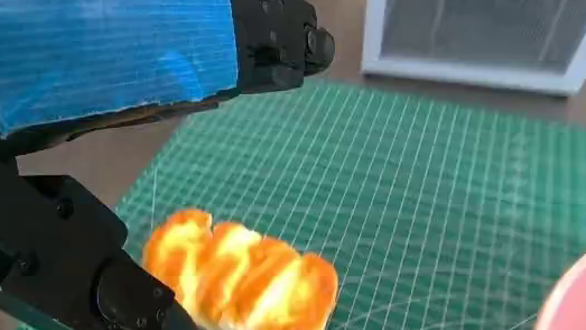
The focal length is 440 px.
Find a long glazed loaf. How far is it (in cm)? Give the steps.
Position in the image: (244, 285)
Edges: (145, 247), (327, 319)
Size in pixels = √((327 - 145)² + (319 - 247)²) = 196 px
Real size ≈ 10.8 cm
Distance from the camera = focal length × real size / size in pixels = 440 × 10.8 / 196 = 24.2 cm
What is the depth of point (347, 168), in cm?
32.4
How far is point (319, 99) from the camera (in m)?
0.382
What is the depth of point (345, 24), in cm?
168.8
